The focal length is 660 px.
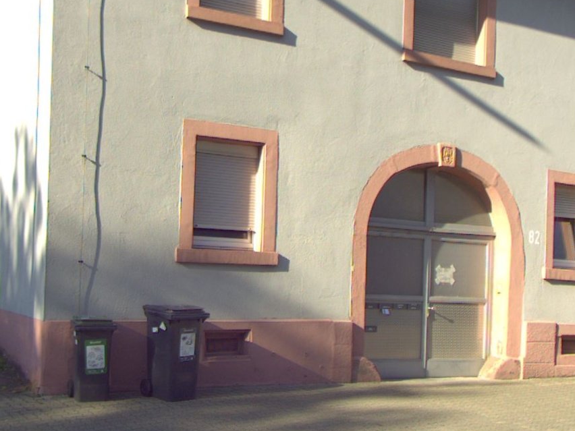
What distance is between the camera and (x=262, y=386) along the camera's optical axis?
313 inches

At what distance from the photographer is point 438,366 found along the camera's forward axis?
10.9 metres

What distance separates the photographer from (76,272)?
761 cm

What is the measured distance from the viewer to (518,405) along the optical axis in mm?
8034

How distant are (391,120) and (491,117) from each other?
1.97 m

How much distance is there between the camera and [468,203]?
40.1 ft

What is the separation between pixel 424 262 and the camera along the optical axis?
10.8 metres

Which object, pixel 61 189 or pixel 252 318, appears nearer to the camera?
pixel 61 189

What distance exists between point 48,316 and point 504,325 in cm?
736

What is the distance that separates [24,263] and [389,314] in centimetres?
547

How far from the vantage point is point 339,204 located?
9.70 meters

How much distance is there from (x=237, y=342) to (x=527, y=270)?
5.34 metres

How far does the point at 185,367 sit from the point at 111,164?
8.26ft

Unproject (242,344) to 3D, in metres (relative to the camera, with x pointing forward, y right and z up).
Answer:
(8.70, -0.60, -1.64)

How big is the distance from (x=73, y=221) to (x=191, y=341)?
6.44 ft

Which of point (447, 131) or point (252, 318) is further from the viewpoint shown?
point (447, 131)

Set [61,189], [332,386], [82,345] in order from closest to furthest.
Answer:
[82,345]
[61,189]
[332,386]

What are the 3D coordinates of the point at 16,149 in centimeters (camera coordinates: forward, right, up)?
(893, -377, 90)

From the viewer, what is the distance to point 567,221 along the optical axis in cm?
1254

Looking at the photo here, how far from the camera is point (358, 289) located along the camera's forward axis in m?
9.81

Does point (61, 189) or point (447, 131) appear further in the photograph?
point (447, 131)

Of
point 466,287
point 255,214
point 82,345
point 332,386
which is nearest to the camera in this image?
point 82,345

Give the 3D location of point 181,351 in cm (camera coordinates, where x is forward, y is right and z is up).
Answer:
(757, -124, -152)
